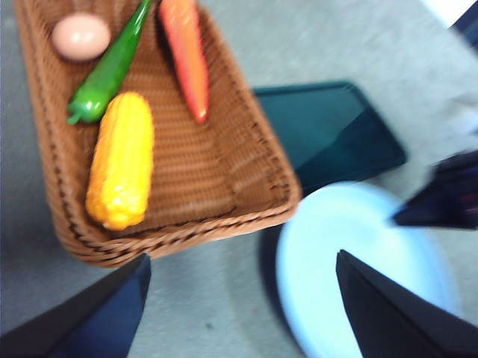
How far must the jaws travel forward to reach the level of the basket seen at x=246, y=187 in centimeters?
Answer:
21.1 centimetres
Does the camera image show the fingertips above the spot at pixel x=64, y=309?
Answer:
Yes
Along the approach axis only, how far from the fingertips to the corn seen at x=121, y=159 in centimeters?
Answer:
15.0 centimetres
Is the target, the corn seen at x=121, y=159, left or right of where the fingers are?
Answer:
Left
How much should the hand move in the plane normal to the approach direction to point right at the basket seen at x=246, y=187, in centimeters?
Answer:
Right: 0.1 centimetres and down: 5.6 centimetres
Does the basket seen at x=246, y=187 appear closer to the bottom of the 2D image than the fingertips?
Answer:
No
